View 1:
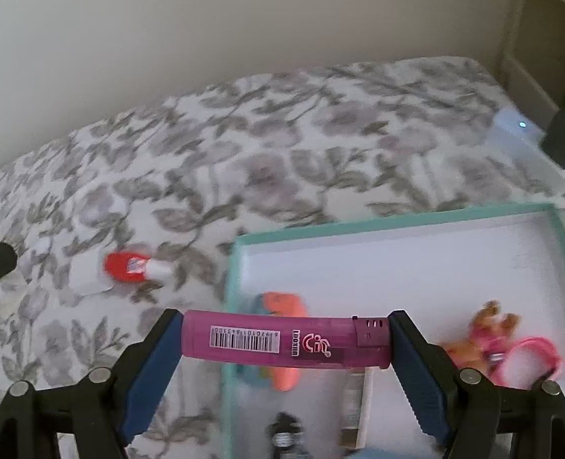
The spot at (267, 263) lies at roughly 10.0 inches from the camera.
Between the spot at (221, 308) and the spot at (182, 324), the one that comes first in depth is the spot at (182, 324).
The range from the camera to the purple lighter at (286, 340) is 4.1 inches.
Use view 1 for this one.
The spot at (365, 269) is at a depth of 9.4 inches.
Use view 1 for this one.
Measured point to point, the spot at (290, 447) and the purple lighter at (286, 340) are 4.2 inches apart.
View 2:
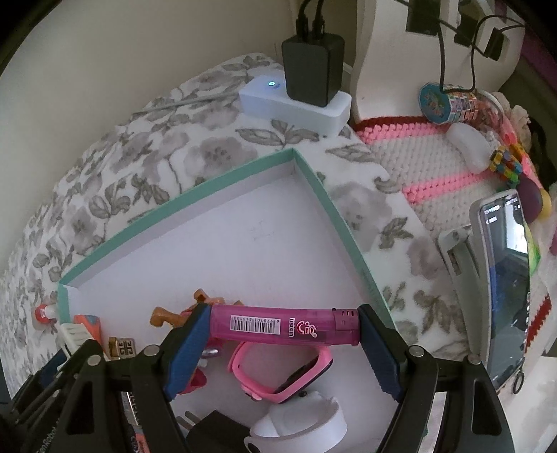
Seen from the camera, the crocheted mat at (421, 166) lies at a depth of 7.6 inches.
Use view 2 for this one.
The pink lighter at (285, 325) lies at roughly 3.9 inches from the camera.
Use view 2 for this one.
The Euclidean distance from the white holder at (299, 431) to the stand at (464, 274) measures 6.8 inches.
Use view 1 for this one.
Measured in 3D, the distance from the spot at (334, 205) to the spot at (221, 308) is 5.3 inches.
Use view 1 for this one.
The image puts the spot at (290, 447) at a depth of 6.1 inches.
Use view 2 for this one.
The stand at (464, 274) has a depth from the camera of 5.3 inches.
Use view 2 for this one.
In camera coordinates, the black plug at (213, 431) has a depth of 3.9 inches.
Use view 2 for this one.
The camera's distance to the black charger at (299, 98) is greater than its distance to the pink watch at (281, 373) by 2.3 inches.
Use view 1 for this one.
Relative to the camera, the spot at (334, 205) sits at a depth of 10.9 inches.
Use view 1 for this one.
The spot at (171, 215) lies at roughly 11.9 inches from the camera.
